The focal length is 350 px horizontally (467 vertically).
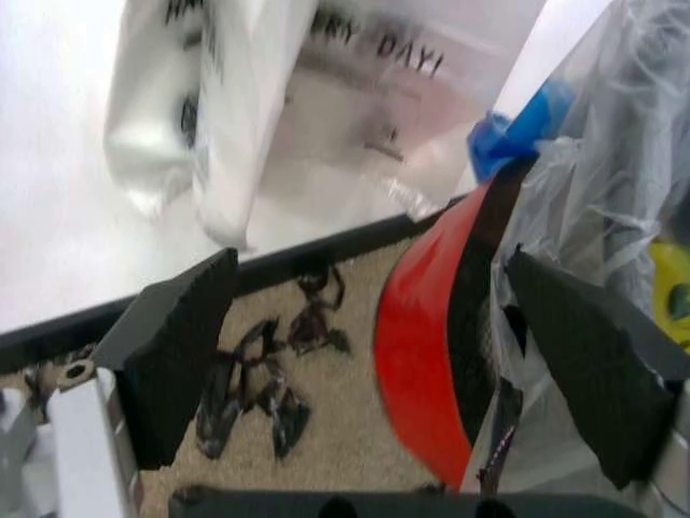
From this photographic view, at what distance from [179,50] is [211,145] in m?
0.061

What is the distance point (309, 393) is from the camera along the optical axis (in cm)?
45.2

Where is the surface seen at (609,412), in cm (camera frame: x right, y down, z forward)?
(6.3, 2.7, 8.3)

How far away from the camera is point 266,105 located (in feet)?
0.615

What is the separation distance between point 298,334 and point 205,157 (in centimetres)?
26.6

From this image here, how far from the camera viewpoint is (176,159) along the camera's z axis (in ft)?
0.919

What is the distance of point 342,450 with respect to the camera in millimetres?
431

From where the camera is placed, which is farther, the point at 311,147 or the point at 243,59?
the point at 311,147

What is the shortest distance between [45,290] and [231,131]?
0.886 ft

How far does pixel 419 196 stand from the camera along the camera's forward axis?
1.143ft

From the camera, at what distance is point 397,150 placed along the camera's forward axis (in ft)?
1.083

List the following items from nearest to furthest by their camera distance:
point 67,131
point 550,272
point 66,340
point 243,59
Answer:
point 550,272 < point 243,59 < point 67,131 < point 66,340

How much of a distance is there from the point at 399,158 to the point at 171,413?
285 mm

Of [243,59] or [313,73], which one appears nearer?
[243,59]

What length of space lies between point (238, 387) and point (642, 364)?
1.380 feet

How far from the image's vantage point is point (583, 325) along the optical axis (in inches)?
3.61

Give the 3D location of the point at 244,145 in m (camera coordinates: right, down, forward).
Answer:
(-0.060, -0.052, 0.211)

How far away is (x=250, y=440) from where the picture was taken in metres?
0.413

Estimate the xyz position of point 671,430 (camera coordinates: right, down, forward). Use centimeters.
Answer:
(6.7, 2.6, 7.2)

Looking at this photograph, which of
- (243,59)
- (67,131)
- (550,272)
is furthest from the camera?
(67,131)

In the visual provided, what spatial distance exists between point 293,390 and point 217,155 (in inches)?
10.80

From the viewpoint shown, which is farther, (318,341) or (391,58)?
(318,341)

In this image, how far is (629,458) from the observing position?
78 millimetres
